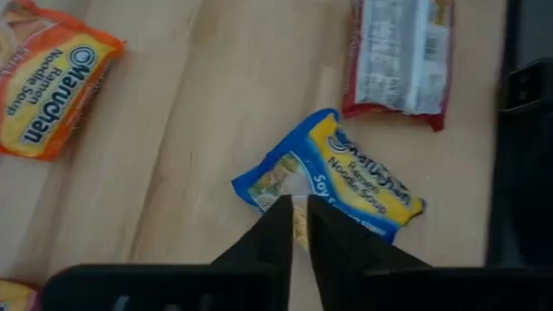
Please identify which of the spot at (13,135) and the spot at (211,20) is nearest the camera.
spot at (13,135)

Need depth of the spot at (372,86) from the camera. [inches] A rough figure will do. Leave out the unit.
11

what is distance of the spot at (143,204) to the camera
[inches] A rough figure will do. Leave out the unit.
11

